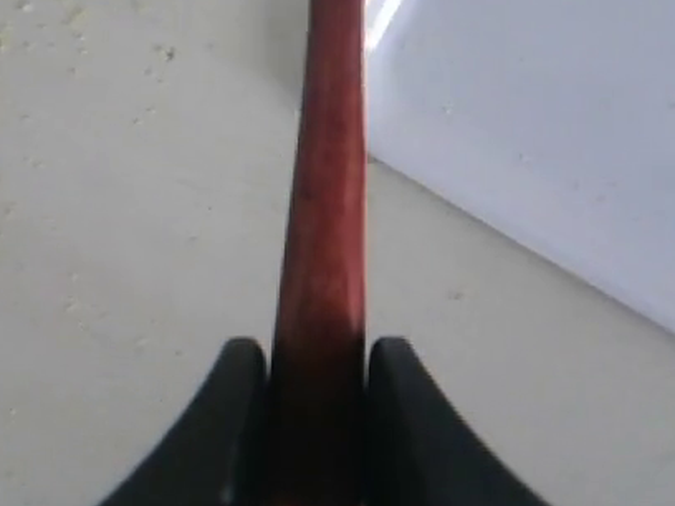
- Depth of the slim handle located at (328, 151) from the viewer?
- It's about 10.9 centimeters away.
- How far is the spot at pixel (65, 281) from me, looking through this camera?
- The camera is 28.5 centimeters from the spot at pixel (65, 281).
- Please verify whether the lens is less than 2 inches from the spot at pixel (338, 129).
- no
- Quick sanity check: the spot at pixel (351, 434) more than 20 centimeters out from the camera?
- no
